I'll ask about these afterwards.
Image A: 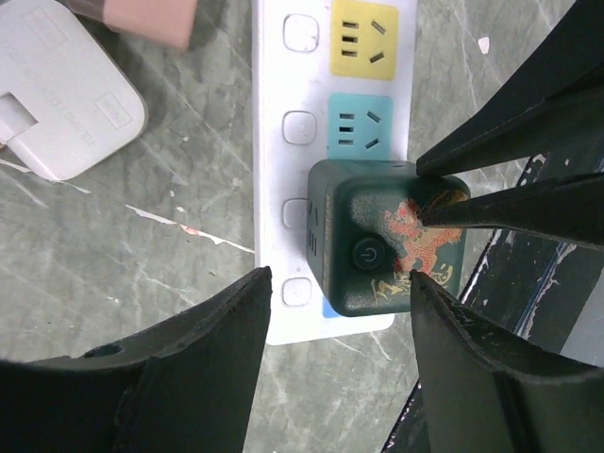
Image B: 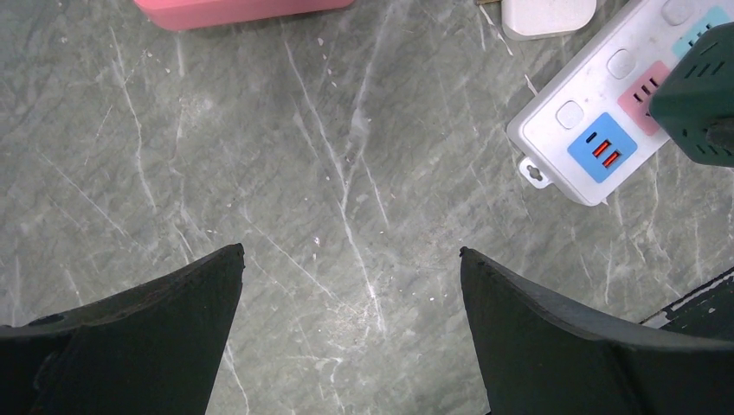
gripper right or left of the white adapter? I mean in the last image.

left

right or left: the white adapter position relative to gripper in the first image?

left

